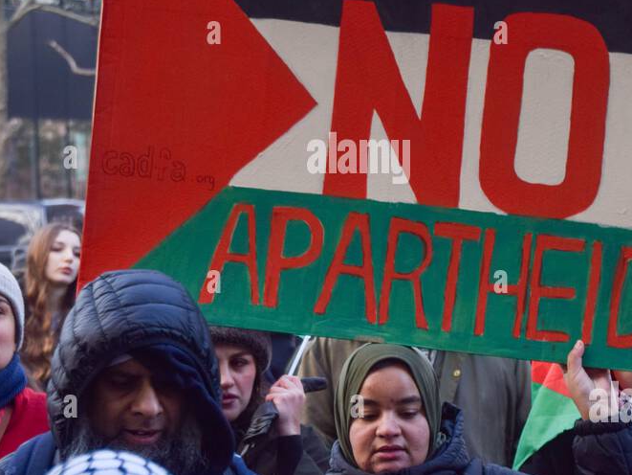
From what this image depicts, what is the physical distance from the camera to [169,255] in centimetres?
430

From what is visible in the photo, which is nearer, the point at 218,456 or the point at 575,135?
the point at 218,456

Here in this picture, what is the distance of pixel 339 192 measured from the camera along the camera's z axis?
171 inches

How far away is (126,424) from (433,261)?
1098 mm

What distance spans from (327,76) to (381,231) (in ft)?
1.33

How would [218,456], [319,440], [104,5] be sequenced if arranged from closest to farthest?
[218,456] < [104,5] < [319,440]

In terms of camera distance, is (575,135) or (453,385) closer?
(575,135)

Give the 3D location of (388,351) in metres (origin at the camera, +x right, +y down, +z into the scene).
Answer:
(0.18, 0.28, 4.31)

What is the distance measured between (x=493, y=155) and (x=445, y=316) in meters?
0.41

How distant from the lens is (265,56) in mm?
4340

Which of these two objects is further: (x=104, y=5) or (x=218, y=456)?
(x=104, y=5)

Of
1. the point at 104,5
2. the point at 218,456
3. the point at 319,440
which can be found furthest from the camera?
the point at 319,440

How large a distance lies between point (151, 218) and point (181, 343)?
0.83m

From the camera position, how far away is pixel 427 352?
6228 mm

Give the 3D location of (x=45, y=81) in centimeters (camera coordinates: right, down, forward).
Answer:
(-511, -294, 3333)

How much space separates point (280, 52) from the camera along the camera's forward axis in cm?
434

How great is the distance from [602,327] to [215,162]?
1.03 m

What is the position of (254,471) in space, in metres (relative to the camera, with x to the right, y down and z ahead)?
(-0.17, 0.64, 4.82)

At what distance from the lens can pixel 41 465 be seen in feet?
11.5

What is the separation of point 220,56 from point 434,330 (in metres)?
0.86

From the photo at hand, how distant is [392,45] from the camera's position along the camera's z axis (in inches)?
171

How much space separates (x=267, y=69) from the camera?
434 centimetres

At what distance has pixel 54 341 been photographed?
6400 millimetres
